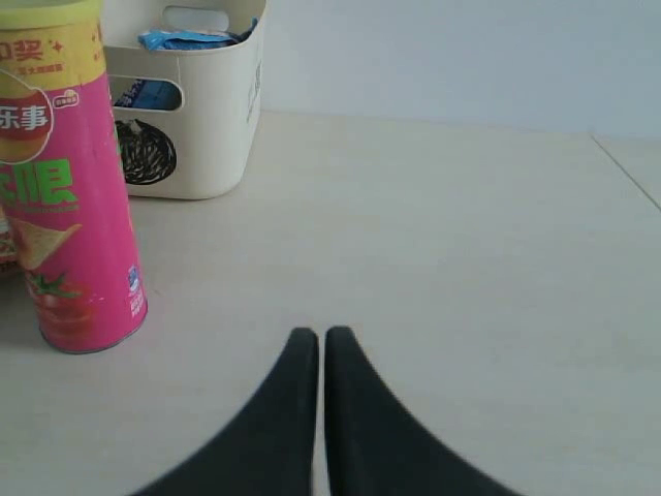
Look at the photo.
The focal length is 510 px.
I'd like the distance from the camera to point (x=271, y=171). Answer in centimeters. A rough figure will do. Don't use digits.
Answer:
fifty-three centimetres
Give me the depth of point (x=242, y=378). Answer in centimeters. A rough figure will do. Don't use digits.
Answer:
thirty-two centimetres
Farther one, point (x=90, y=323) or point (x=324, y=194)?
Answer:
point (x=324, y=194)
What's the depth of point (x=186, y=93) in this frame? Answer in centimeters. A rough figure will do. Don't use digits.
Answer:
forty centimetres
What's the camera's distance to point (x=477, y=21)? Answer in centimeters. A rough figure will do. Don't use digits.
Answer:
fifty-nine centimetres
